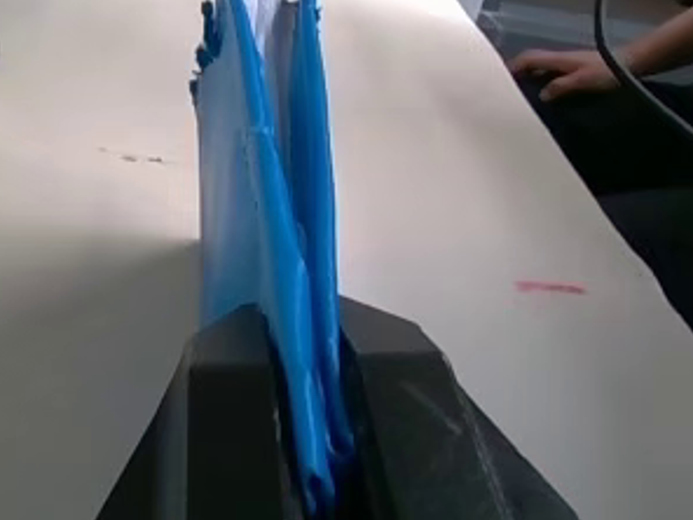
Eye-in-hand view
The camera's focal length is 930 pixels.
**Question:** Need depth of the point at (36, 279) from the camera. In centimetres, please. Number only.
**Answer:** 20.5

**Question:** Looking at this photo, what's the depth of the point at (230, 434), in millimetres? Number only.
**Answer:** 67

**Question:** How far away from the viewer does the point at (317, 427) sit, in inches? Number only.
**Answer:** 2.8

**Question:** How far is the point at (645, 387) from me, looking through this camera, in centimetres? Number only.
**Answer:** 23.3

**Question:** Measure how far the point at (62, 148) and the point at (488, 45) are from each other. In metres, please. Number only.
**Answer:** 0.245

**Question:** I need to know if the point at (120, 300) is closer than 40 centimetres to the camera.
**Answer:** Yes.

